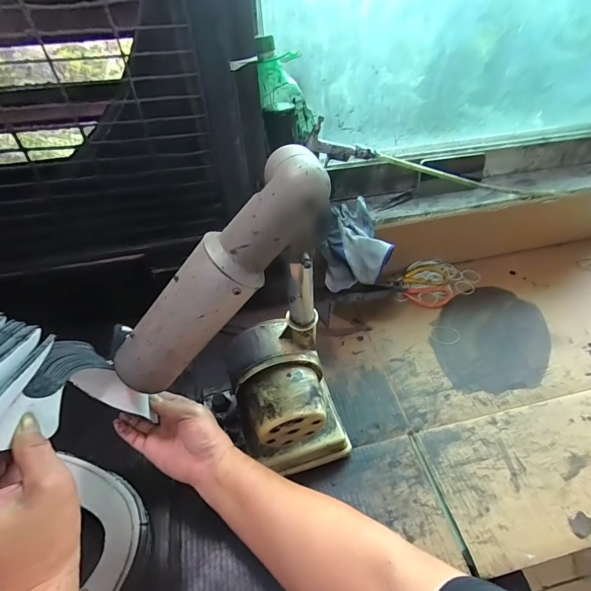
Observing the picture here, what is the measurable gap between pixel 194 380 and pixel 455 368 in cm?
49.0

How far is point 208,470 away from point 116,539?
188 mm

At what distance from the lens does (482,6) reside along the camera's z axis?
618 millimetres

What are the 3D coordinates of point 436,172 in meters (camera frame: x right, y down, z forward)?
(0.295, -0.257, 0.736)

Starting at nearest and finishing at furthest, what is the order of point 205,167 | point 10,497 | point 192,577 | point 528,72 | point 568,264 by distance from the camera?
point 10,497 → point 192,577 → point 205,167 → point 528,72 → point 568,264

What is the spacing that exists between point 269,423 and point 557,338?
0.628 meters

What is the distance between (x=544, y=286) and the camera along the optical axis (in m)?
0.814

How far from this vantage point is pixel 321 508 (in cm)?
34.0

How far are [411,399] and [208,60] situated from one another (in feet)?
1.986

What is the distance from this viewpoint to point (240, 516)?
13.99 inches

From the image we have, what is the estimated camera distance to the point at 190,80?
476 millimetres

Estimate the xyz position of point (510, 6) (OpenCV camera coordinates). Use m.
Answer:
(0.386, -0.518, 0.633)

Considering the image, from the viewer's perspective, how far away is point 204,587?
1.503 feet

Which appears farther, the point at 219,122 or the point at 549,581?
the point at 549,581

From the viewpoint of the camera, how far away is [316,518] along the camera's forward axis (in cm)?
32.9

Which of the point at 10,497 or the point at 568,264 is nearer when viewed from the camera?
the point at 10,497

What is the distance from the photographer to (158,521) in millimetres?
515

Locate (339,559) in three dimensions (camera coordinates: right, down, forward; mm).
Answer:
(37, 226, 302)

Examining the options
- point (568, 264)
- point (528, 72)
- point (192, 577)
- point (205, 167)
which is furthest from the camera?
point (568, 264)

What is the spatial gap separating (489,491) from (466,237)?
58.6 cm

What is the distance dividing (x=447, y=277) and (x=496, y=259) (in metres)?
0.153

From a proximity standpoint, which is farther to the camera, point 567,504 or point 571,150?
point 571,150

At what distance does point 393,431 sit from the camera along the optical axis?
58.9cm
